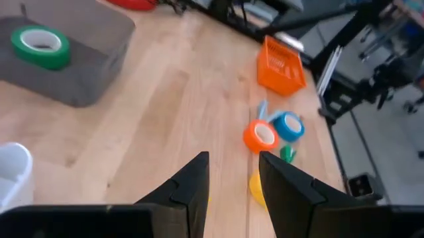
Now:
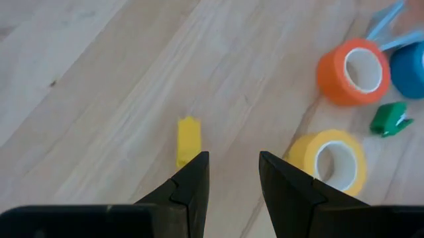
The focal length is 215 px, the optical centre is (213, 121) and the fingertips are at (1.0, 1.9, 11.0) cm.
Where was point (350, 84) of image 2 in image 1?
[262, 142]
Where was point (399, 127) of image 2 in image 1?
[292, 156]
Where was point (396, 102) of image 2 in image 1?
[285, 145]
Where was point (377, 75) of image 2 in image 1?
[271, 134]
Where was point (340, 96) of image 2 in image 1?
[260, 148]
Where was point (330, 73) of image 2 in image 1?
[251, 138]
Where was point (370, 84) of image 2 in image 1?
[270, 140]
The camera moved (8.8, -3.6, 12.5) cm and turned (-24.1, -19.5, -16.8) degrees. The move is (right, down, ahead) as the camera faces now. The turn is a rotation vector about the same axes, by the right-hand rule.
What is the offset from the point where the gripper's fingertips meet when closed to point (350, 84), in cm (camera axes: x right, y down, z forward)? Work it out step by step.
Match in image 1: (262, 142)
Lens distortion: small, but there's too little parallax to triangulate reliably
Depth by eye ≈ 19.1 cm
Right of the camera = (x - centre x) · depth / focal length = (350 - 213) · 19.1 / 215 = 12.2 cm
Down from the camera = (y - centre y) · depth / focal length = (84 - 121) · 19.1 / 215 = -3.3 cm
Offset = (right, down, depth) - fingertips = (12.2, -3.3, 19.1) - (1.0, 1.9, 11.0) = (11.2, -5.2, 8.1) cm
Between the fingers? no
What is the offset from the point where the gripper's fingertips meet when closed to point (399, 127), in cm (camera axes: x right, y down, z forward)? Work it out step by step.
Match in image 1: (292, 156)
Lens distortion: small
Corrected for the turn = (292, 156) rotated by (24.1, 19.5, 16.8) degrees = (387, 101)
Shift in y = 101 - 127 = -26 px
Pixels from centre = 101 - 121 = -20 px
Depth = (focal length · move down - pixels from centre · move ahead) / shift = (215 · (-3.6) - (-20) · 12.5) / (-26) = (-774 - (-250)) / (-26) = -524 / (-26) = 20.2 cm
Right of the camera ≈ 17.7 cm
Down from the camera ≈ 0.7 cm
Offset = (right, down, depth) - fingertips = (17.7, 0.7, 20.2) - (1.0, 1.9, 11.0) = (16.7, -1.2, 9.2) cm
Between the fingers? no
